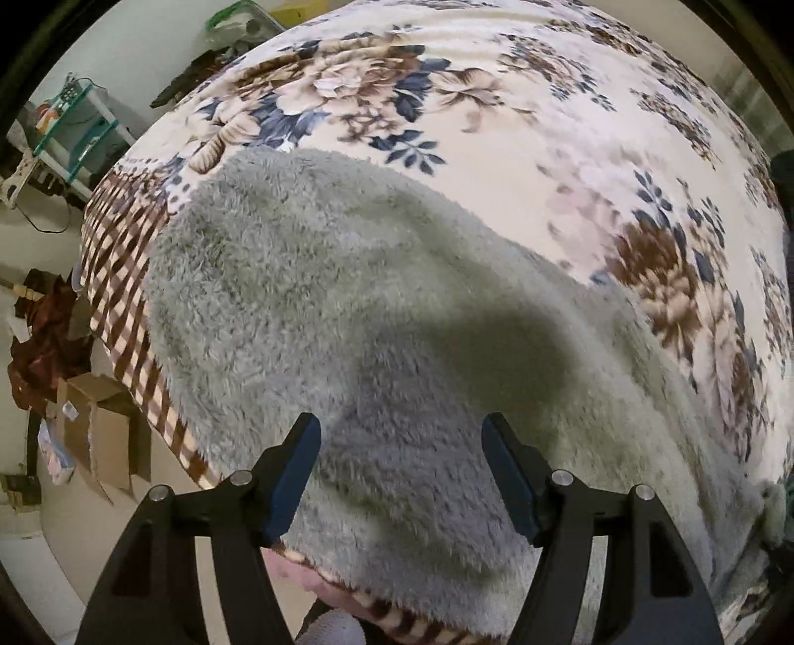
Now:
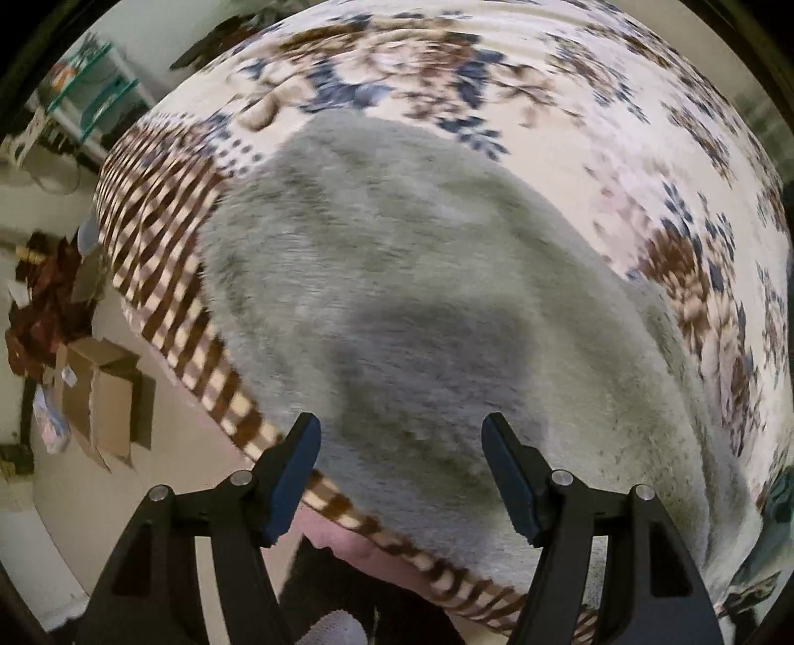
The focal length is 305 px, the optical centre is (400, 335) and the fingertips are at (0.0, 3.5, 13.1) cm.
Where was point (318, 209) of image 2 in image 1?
[225, 254]
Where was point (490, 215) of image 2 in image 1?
[402, 235]
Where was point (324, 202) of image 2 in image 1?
[229, 246]
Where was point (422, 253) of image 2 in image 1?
[328, 287]
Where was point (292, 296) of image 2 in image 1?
[209, 341]
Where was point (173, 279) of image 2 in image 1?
[135, 322]
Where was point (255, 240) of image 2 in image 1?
[175, 289]
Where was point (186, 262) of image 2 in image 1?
[144, 307]
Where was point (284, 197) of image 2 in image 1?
[196, 245]
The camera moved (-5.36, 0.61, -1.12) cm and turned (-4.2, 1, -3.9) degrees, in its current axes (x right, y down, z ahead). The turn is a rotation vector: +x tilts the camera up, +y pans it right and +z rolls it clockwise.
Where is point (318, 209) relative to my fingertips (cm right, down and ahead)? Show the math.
Match in image 1: (225, 254)
Lens distortion: too large to triangulate
Depth ≈ 17.5 cm
Right of the camera ≈ -5.1 cm
Down from the camera ≈ -7.9 cm
From the fingertips = (right, down, depth) - fingertips = (-5.1, -7.9, 17.5) - (0.0, 3.5, 13.1) = (-5.1, -11.4, 4.4) cm
Is that point where the fingertips would close? no
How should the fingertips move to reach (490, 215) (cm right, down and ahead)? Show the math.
Match in image 1: (402, 235)
Lens distortion: too large to triangulate
Depth ≈ 18.9 cm
Right of the camera ≈ 6.1 cm
Down from the camera ≈ -8.2 cm
From the fingertips = (right, down, depth) - fingertips = (6.1, -8.2, 18.9) - (0.0, 3.5, 13.1) = (6.1, -11.7, 5.8) cm
Is that point where the fingertips would close? no
